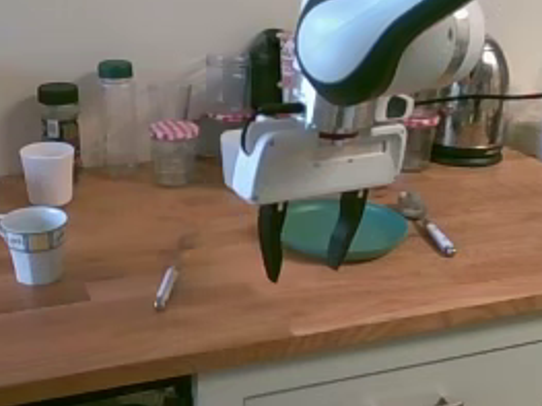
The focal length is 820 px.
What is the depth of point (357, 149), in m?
0.845
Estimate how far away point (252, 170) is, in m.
0.787
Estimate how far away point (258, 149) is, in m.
0.781
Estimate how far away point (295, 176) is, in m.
0.816
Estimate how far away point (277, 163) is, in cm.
80.1
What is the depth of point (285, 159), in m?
0.804
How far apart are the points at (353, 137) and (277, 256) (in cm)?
14.4
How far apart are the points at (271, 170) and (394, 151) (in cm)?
15.7
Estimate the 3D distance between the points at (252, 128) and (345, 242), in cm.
19.3
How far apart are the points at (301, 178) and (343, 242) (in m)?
0.115
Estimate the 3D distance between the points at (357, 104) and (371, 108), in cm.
14.3
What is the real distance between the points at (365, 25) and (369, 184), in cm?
27.4
